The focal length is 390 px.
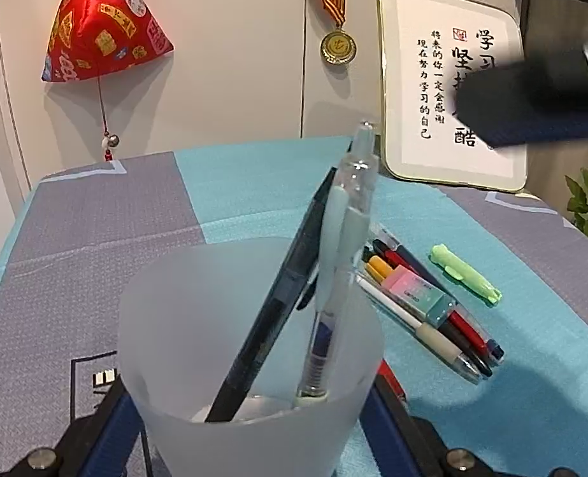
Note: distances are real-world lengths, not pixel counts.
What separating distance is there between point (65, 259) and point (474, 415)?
0.981 ft

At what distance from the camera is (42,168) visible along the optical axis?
58.7 centimetres

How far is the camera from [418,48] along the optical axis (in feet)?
1.294

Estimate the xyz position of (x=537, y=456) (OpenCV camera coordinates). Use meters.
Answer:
(0.132, 0.108, 0.152)

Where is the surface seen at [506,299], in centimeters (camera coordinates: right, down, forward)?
(16.0, 4.1, 26.1)

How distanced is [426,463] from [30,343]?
227 millimetres

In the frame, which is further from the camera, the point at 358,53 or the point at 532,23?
the point at 532,23

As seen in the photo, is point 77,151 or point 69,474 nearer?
point 69,474

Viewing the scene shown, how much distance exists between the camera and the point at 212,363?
14.1 centimetres

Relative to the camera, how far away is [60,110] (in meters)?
0.549

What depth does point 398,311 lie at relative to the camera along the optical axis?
23.6 centimetres

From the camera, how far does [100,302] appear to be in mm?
230

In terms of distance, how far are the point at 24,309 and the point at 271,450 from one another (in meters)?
0.222

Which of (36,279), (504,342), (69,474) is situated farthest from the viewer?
(36,279)

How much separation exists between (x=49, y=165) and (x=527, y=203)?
73.6 cm

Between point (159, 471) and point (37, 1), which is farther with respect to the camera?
point (37, 1)

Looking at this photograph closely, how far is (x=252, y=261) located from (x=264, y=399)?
0.074 m

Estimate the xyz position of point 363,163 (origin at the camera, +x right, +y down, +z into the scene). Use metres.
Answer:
(0.018, -0.019, 0.097)

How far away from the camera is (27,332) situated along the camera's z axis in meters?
0.200

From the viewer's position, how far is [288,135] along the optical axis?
0.718 meters

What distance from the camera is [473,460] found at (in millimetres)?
71

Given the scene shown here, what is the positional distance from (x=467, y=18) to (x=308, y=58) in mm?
320

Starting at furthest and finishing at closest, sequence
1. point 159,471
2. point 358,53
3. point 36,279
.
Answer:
1. point 358,53
2. point 36,279
3. point 159,471
